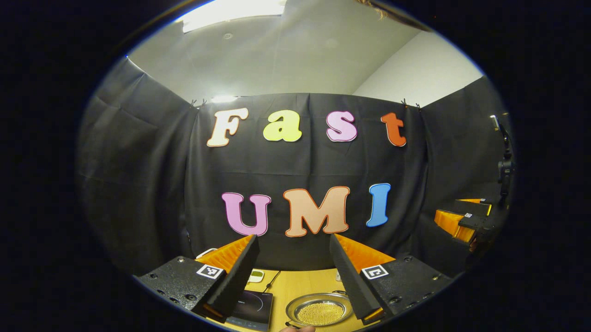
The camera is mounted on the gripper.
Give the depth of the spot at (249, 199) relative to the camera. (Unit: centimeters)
The depth is 75.2 cm.

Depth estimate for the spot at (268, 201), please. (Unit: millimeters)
It's about 738 mm away.

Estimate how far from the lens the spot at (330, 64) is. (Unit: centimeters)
That's 144.3 cm.

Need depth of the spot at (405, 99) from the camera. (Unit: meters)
Looks like 0.776 m.

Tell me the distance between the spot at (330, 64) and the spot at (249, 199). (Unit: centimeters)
Just about 199.9 cm.

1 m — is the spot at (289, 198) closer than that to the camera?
Yes.

